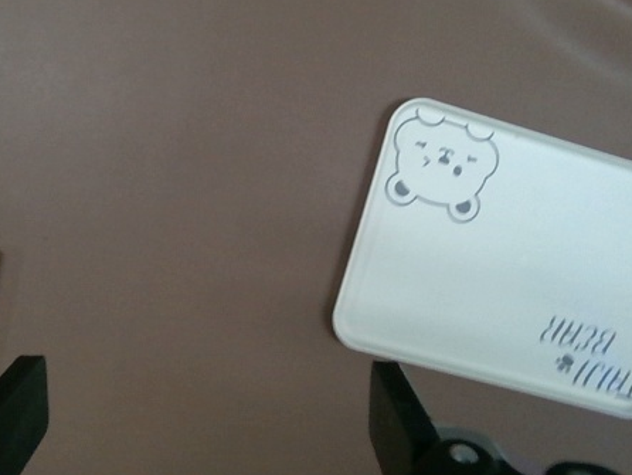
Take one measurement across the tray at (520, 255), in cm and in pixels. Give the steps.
Real size: about 27.0 cm
Edge pixels: (489, 382), (561, 141)
Size in pixels = sqrt((561 - 489)^2 + (382 - 141)^2) = 252 px
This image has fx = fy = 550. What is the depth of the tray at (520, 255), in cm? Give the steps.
Distance = focal length * real size / size in pixels = 550 * 27.0 / 252 = 58.9 cm
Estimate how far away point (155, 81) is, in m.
0.549
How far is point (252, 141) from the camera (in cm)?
56.0
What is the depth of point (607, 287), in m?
0.596
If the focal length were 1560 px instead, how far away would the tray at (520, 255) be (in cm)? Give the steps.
Distance = focal length * real size / size in pixels = 1560 * 27.0 / 252 = 167.1 cm
